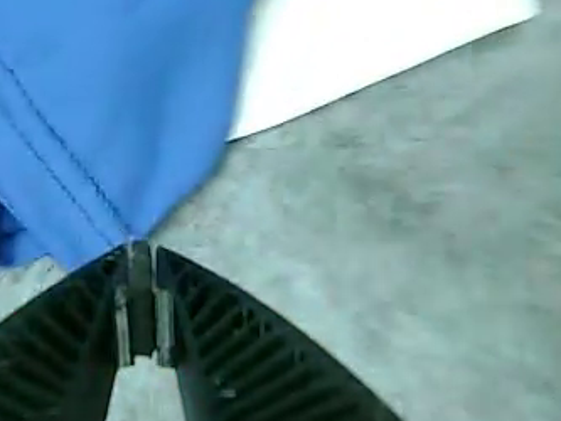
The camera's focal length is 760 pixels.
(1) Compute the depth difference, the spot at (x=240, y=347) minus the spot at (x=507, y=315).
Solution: approx. -0.119 m
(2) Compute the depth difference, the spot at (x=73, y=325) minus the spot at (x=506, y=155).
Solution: approx. -0.111 m
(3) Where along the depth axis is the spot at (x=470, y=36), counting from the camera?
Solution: approx. 0.206 m
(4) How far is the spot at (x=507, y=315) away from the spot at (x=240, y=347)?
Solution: approx. 0.136 m
